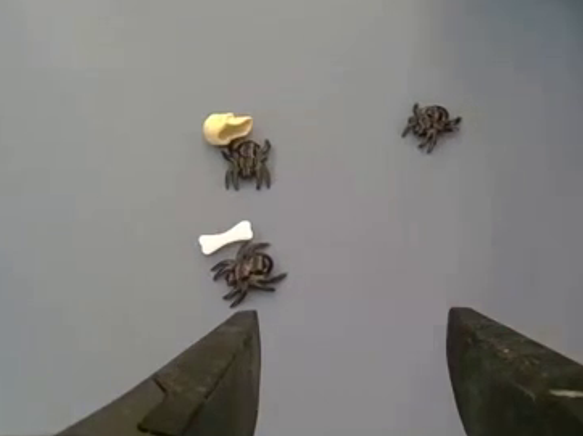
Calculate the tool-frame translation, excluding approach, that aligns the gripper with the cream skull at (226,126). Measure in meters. 0.049 m to the left, 0.022 m up
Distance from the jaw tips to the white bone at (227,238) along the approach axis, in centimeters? 13.6 cm
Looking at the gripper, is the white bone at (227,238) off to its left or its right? left
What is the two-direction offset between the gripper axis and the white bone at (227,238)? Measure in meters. 0.046 m to the left, 0.025 m down
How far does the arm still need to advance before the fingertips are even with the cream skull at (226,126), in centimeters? 17.2 cm
